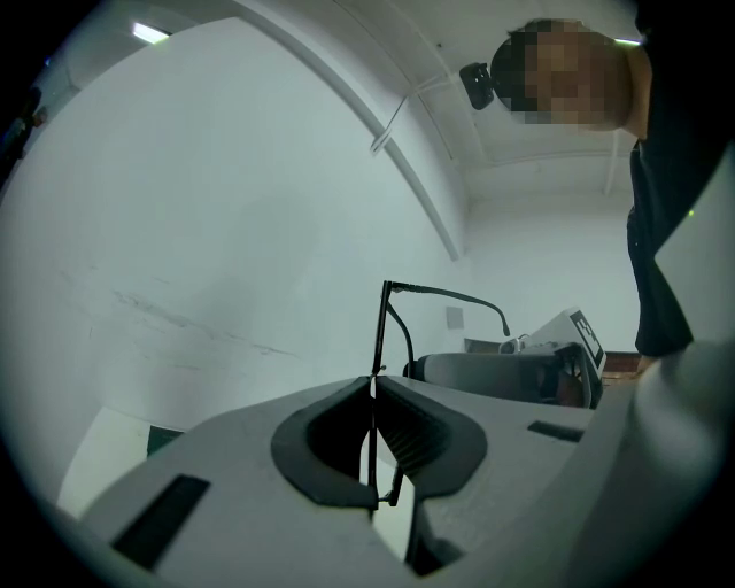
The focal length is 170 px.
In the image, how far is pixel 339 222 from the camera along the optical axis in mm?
599

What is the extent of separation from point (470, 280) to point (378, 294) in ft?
3.95

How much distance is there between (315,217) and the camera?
528mm

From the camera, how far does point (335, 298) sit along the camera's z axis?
60.3cm

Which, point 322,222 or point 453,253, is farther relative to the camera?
point 453,253

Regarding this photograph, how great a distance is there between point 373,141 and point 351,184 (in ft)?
1.15

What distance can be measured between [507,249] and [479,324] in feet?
2.70

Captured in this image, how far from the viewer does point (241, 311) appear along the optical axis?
0.39 meters

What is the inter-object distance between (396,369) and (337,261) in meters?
0.66

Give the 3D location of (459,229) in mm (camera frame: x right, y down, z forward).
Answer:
(916, -626, 1544)

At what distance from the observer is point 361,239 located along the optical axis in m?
0.68

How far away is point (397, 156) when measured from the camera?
0.82m

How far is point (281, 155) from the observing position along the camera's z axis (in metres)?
0.42

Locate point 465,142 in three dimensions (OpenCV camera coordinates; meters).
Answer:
(1.021, -1.556, 1.322)

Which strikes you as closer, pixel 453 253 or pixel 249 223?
pixel 249 223

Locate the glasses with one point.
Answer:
(381, 329)

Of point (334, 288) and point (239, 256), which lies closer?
point (239, 256)

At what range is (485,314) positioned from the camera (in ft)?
4.33
